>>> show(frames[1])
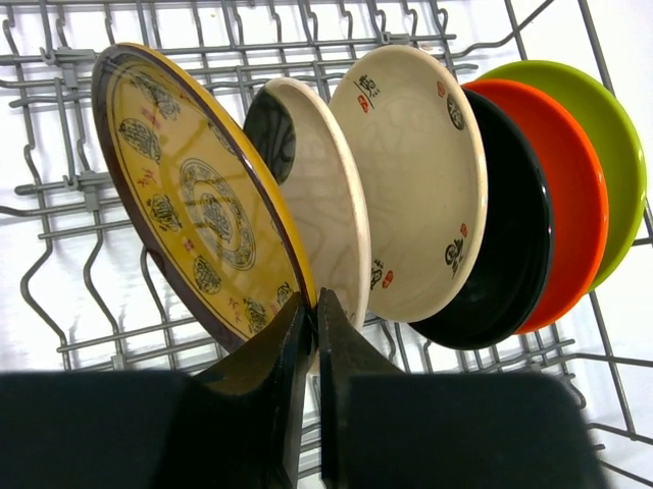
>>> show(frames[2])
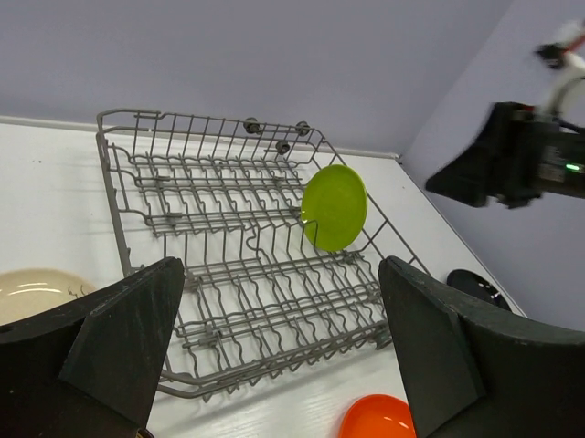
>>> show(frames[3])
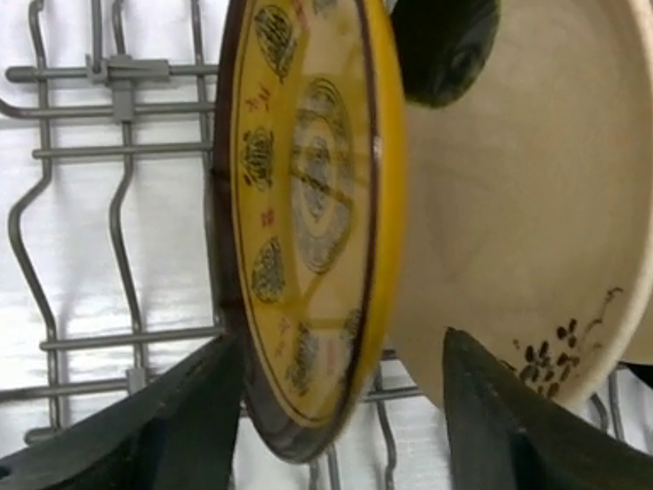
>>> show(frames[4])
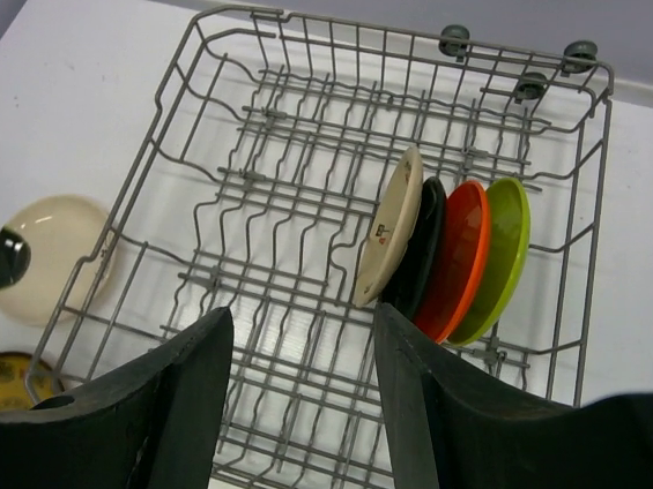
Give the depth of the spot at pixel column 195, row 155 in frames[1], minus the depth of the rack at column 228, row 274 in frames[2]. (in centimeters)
-35.6 centimetres

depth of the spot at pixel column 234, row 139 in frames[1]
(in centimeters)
12.3 centimetres

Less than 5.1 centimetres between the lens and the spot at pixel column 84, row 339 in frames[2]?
no

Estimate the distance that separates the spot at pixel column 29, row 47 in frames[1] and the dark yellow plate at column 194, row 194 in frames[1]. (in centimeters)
18.5 centimetres

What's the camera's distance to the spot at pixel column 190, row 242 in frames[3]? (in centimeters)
25.4 centimetres

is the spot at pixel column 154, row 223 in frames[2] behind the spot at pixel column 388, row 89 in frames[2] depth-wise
no

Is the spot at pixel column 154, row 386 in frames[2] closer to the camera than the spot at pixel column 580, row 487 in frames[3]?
no

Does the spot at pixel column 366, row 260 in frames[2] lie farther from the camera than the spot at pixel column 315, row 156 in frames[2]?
no

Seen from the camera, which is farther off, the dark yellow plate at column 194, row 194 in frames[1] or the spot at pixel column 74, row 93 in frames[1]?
the spot at pixel column 74, row 93 in frames[1]

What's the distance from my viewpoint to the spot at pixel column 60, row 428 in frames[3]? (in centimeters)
23.5 centimetres

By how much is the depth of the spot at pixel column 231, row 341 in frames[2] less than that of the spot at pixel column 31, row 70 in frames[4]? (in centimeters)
15.4 centimetres

